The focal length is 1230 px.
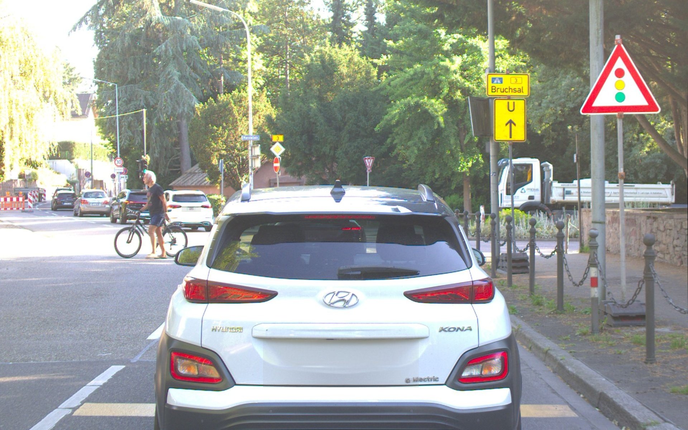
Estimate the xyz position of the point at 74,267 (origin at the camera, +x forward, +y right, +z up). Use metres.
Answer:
(22.92, -4.99, -1.06)

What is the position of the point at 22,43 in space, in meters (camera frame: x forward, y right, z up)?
(31.54, -8.20, 4.25)

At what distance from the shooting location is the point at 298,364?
5.41 metres

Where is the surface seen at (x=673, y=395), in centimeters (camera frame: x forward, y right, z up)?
(857, 232, -128)

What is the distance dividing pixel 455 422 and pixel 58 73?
1220 inches

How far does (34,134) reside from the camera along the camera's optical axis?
35.1m

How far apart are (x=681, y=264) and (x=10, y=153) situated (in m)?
23.9

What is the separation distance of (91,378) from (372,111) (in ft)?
163

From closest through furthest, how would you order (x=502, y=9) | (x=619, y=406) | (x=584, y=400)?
(x=619, y=406)
(x=584, y=400)
(x=502, y=9)

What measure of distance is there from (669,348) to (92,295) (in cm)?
943

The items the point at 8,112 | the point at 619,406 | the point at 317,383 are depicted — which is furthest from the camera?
the point at 8,112

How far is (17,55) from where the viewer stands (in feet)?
104

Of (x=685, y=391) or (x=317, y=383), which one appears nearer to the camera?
(x=317, y=383)

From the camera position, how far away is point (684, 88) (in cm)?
2387

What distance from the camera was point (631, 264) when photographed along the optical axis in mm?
22038

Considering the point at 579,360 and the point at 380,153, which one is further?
the point at 380,153

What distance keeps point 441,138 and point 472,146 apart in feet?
8.16

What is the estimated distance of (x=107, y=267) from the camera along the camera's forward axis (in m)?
23.0

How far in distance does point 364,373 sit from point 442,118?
5237cm

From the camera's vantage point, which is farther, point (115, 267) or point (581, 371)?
point (115, 267)

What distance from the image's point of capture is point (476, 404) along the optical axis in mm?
5557

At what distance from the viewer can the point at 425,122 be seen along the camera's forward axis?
57655mm

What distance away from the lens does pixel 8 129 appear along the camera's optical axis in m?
32.5
